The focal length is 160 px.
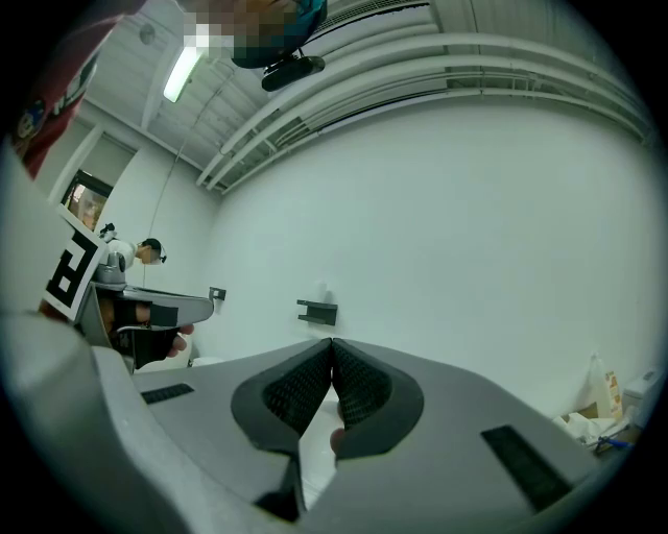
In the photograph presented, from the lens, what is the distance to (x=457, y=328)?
439 millimetres

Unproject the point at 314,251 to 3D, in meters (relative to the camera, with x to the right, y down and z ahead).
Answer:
(-0.112, -0.059, 0.840)

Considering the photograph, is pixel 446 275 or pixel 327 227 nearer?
pixel 446 275

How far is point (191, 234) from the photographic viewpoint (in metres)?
1.679

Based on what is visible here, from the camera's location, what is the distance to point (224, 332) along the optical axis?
1.037 m

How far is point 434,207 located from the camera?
601 millimetres

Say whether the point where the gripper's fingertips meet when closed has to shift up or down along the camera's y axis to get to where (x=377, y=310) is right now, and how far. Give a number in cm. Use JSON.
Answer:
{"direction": "down", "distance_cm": 13.5}

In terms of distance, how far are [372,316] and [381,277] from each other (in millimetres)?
160

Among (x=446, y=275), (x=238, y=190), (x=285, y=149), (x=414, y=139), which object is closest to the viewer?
(x=446, y=275)

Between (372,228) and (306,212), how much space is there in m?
0.475

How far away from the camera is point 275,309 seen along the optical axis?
2.797 ft

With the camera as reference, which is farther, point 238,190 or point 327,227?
point 238,190

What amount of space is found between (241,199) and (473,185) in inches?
82.92

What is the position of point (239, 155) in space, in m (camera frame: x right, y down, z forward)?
(-1.070, -1.194, 1.394)

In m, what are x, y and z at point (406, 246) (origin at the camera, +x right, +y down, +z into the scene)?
(0.293, -0.067, 0.616)

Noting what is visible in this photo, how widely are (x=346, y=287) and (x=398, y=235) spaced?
0.323 meters

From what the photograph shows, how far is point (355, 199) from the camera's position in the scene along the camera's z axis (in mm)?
821

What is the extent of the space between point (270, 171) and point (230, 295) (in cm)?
132.0

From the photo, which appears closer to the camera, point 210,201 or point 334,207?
point 334,207

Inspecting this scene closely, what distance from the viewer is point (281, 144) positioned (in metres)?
1.330

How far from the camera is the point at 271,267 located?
0.973 meters

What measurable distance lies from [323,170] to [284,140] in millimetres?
739

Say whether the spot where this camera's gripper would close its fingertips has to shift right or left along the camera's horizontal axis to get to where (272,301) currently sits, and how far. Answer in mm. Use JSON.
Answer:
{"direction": "left", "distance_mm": 362}

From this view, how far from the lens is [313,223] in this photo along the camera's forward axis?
0.912m

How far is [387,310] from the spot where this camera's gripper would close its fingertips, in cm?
53.1

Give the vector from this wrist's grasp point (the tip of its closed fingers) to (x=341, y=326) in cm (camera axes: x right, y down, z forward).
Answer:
(3.4, 22.1, 53.7)

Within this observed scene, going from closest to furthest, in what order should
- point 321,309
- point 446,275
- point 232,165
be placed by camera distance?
point 446,275, point 321,309, point 232,165
